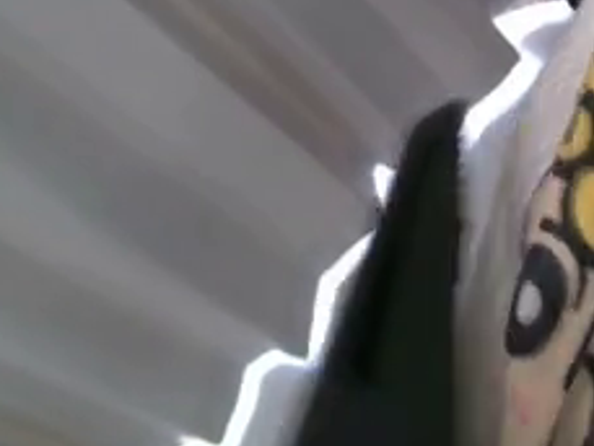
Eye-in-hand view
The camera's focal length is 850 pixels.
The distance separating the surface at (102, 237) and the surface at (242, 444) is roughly forty-one centimetres.
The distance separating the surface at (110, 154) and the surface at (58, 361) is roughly thirty-two centimetres.
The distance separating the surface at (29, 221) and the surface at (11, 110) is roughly sixteen centimetres.
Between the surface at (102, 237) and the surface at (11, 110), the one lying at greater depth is the surface at (102, 237).
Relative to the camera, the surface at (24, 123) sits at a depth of one hundred eight centimetres.
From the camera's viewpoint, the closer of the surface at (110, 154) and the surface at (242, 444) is the surface at (110, 154).
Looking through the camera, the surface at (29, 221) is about one hundred sixteen centimetres away.
